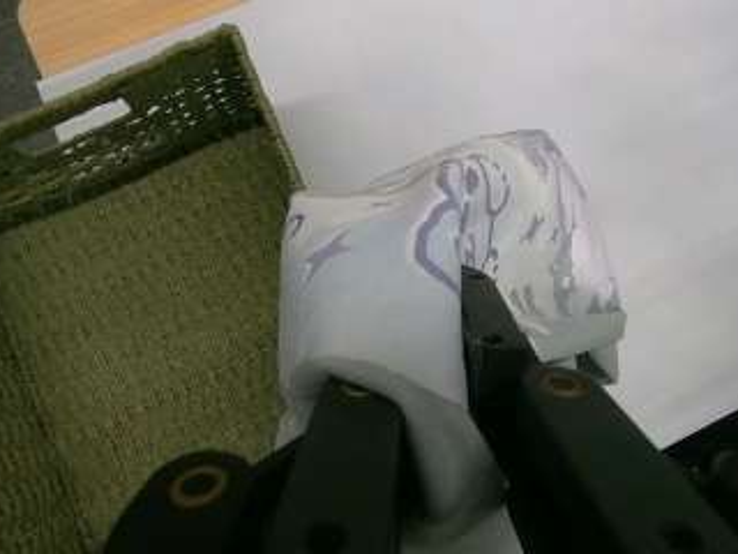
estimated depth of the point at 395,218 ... 98 millimeters
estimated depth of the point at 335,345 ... 83 millimeters
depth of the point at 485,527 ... 77 millimeters
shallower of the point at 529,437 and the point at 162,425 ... The point at 529,437
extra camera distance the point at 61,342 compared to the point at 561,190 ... 229 millimeters
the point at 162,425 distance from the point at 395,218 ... 358 millimeters
